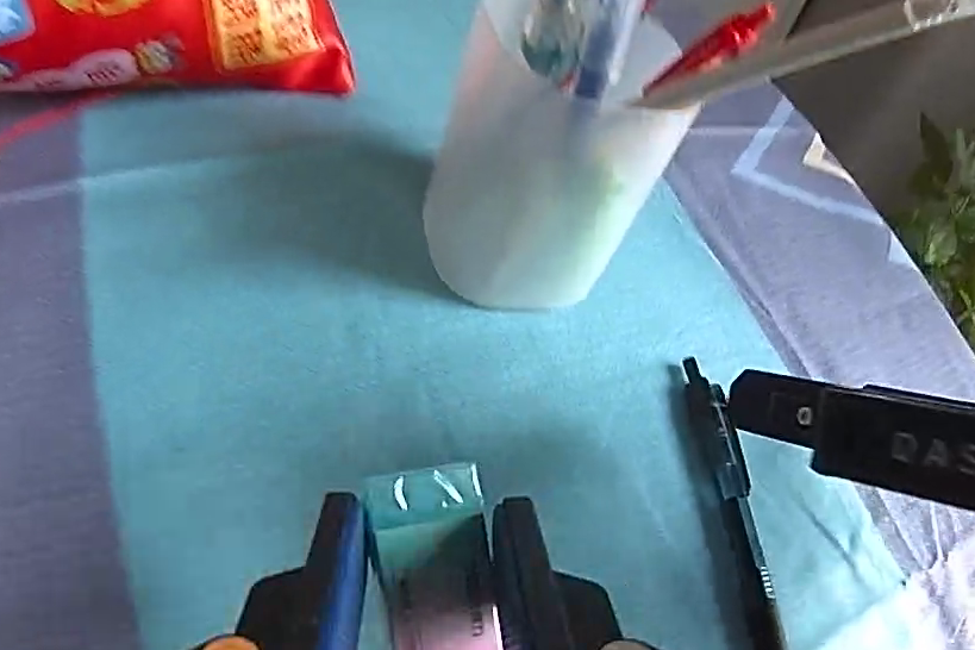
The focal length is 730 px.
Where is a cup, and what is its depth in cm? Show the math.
Pixel: (543, 177)
Edges: (447, 125), (651, 189)
Span in pixels = √((651 − 447)² + (189 − 125)²) = 214 px
Physical span ≈ 6.7 cm
Depth = focal length × physical span ÷ span in pixels = 730 × 6.7 ÷ 214 = 22.9 cm
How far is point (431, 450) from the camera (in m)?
0.222
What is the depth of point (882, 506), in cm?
24.5
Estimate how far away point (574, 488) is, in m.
0.224
